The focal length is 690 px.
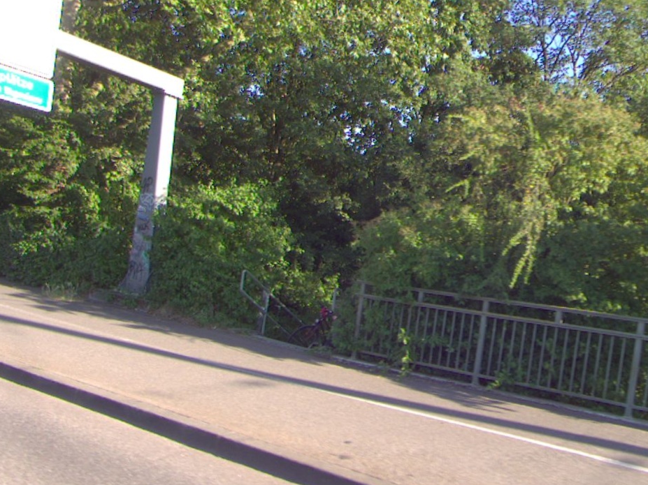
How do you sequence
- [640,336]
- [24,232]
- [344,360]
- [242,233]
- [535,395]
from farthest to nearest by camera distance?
[24,232] → [242,233] → [344,360] → [535,395] → [640,336]

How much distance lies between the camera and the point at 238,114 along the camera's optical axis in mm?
17075

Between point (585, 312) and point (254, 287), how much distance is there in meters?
6.74

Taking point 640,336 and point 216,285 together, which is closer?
point 640,336

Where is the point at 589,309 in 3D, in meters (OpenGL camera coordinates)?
(3.44, -0.83, -8.51)

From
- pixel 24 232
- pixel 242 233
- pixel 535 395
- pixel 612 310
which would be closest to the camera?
pixel 612 310

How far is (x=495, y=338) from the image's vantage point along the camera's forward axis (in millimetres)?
9205

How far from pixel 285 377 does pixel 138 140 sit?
10.4 meters

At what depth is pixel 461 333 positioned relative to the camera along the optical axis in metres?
9.88

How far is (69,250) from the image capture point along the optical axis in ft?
52.5

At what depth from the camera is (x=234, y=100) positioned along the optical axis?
1833cm

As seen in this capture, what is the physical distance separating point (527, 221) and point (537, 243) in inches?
12.2

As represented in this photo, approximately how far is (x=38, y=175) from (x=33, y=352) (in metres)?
8.25

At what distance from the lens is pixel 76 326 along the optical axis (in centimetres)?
1148

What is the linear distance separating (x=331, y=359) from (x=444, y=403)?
3.23 metres

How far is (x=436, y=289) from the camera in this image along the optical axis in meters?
10.1

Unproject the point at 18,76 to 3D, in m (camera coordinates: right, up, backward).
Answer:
(-4.92, 2.61, -12.83)

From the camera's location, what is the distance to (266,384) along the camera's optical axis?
8.14m

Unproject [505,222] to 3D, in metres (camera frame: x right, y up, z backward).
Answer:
(2.56, 0.29, -9.51)

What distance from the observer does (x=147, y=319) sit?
13362 millimetres

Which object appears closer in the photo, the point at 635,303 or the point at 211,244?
the point at 635,303

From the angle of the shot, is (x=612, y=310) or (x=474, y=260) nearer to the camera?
(x=612, y=310)

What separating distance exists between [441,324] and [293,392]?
9.58 ft
